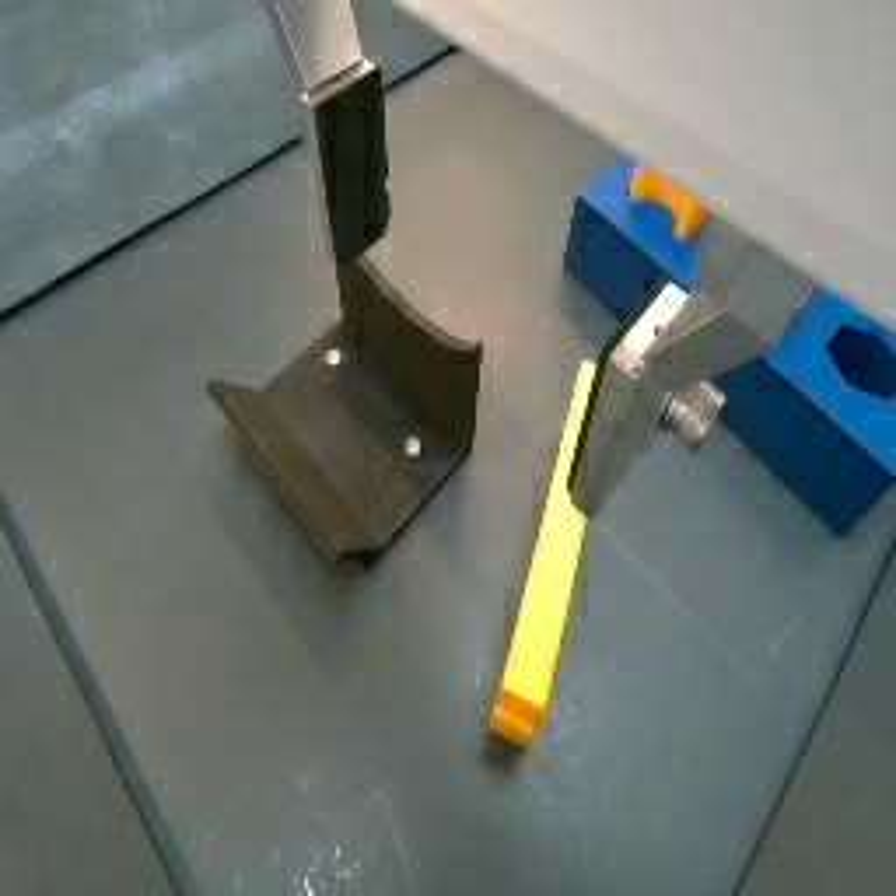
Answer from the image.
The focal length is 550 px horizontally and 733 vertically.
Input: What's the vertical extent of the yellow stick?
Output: Approx. 0.054 meters
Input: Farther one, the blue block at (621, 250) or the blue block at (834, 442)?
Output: The blue block at (621, 250)
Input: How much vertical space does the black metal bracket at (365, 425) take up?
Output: Approx. 0.060 meters
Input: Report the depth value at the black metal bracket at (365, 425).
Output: Approx. 0.342 meters
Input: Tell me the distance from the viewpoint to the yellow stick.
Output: Approx. 0.228 meters
